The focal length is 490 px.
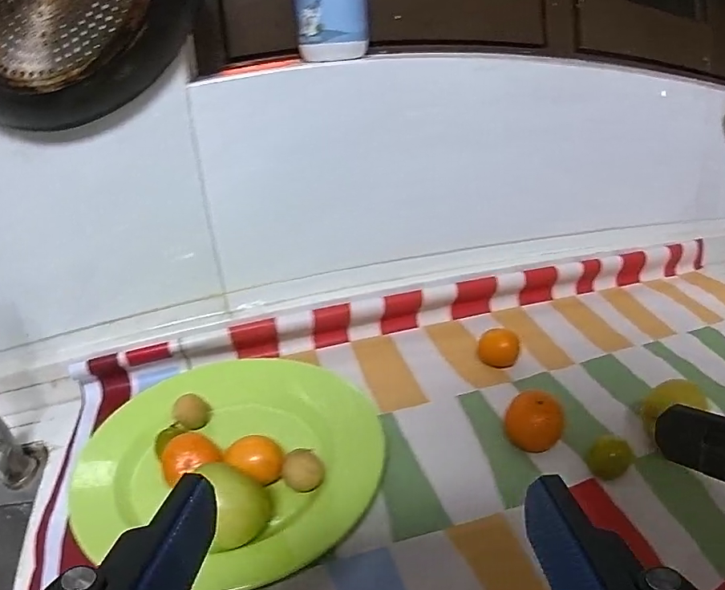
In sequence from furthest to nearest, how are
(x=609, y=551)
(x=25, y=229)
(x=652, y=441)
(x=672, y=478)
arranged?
(x=25, y=229), (x=652, y=441), (x=672, y=478), (x=609, y=551)

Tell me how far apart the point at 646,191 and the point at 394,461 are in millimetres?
439

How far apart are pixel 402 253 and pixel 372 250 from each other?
3.0 centimetres

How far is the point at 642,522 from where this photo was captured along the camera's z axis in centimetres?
23.6

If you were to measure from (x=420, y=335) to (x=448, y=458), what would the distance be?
16.0 centimetres

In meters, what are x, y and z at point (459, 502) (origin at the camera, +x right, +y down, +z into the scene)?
(0.058, 0.123, 0.272)

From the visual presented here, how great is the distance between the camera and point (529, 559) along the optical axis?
22.8 cm

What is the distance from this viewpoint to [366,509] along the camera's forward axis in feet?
0.838

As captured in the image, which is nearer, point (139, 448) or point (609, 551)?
point (609, 551)

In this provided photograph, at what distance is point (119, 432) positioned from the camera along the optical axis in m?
0.331

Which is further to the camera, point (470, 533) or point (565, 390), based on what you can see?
point (565, 390)

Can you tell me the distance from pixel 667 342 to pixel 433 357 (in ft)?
0.762

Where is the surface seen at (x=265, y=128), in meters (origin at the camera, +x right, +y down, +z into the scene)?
(-0.078, -0.136, 0.381)

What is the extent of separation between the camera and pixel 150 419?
348 mm

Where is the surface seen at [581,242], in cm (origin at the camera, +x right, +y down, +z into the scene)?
(23.9, -6.3, 50.5)

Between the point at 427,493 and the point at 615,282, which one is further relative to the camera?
the point at 615,282

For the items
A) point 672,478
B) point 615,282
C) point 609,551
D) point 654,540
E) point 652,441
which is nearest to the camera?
point 609,551

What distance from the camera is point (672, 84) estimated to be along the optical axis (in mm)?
456

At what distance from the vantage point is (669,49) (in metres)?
0.508

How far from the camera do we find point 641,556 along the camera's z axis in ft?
0.703

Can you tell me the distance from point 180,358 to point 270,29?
0.312m

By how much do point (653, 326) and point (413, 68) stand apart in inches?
13.17

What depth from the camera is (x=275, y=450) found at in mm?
290
